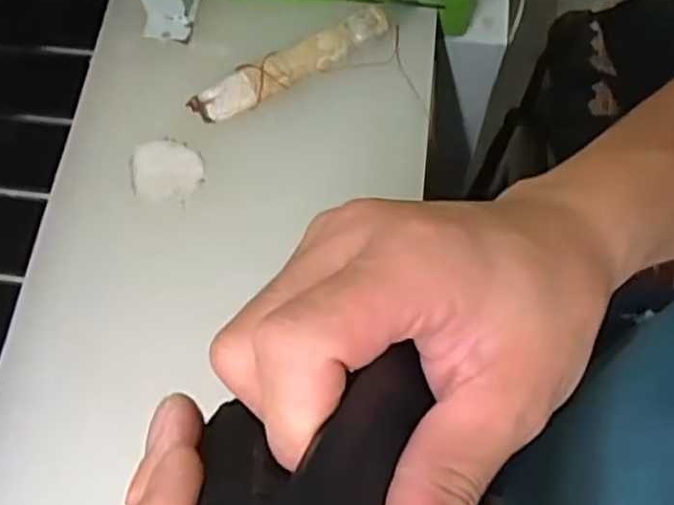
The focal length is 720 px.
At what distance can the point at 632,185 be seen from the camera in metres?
0.262

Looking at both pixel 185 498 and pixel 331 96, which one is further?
pixel 331 96

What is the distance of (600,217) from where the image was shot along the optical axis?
0.813 feet

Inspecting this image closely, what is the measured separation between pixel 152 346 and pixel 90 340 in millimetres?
38

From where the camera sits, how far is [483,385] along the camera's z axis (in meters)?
0.200

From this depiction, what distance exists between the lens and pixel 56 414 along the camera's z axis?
443 mm

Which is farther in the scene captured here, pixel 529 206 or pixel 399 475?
pixel 529 206

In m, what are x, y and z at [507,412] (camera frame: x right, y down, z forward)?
(0.047, 0.044, 0.199)

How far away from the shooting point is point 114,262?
44.9 cm

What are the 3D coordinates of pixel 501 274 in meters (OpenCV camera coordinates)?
(0.045, 0.006, 0.195)

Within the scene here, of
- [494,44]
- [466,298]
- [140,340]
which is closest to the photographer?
[466,298]

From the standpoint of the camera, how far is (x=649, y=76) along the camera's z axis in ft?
2.383

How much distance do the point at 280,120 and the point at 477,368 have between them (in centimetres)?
30.8

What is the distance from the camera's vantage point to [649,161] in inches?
10.82

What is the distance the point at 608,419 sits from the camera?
13.23 inches

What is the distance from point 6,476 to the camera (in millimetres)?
428

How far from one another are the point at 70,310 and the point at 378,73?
0.251 metres

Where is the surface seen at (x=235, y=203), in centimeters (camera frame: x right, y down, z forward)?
(-6.6, -3.2, 46.6)

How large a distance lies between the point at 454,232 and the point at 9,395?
343 millimetres

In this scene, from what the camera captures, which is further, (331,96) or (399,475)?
(331,96)

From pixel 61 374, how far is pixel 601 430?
0.310 metres

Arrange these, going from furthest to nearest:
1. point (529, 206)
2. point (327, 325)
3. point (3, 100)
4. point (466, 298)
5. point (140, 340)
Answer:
point (3, 100)
point (140, 340)
point (529, 206)
point (466, 298)
point (327, 325)

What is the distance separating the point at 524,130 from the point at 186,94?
557 mm
